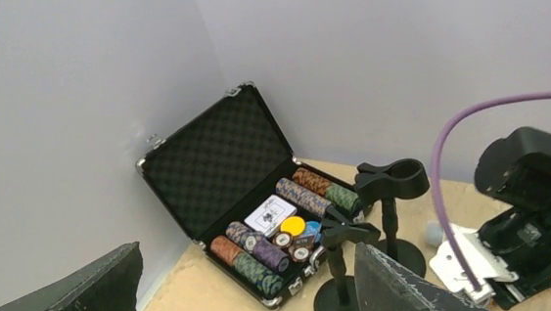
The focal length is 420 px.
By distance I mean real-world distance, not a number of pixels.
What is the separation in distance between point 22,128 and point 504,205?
0.83 m

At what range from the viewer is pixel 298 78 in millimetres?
901

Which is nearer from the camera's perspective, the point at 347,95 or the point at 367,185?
the point at 367,185

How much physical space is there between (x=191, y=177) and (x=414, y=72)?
1.516 ft

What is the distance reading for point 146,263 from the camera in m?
0.84

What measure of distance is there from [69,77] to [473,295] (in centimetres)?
64.1

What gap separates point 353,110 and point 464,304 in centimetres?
81.4

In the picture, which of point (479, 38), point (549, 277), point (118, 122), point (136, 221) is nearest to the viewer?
point (549, 277)

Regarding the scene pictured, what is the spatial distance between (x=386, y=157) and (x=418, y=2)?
351 millimetres

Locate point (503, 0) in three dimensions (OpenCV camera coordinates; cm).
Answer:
(33.2, -22.5, 62.8)

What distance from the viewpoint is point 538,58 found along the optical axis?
65.6cm

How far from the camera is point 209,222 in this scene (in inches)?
33.64

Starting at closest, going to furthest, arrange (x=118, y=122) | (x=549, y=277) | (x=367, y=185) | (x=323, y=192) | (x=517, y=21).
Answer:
1. (x=549, y=277)
2. (x=367, y=185)
3. (x=517, y=21)
4. (x=118, y=122)
5. (x=323, y=192)

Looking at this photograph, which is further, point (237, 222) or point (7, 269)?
point (237, 222)

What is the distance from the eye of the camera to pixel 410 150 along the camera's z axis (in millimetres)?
886

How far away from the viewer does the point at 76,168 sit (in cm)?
69.7

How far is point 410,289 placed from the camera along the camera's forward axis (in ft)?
0.32

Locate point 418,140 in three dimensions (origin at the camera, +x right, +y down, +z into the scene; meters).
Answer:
(0.290, -0.030, 0.862)

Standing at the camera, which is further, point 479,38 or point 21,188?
point 479,38

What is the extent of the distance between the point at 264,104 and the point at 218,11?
210 mm

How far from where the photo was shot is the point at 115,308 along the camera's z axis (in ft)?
0.38

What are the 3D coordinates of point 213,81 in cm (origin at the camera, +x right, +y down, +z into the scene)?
(-14.1, -16.7, 97.1)

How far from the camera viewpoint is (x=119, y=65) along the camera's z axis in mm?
753
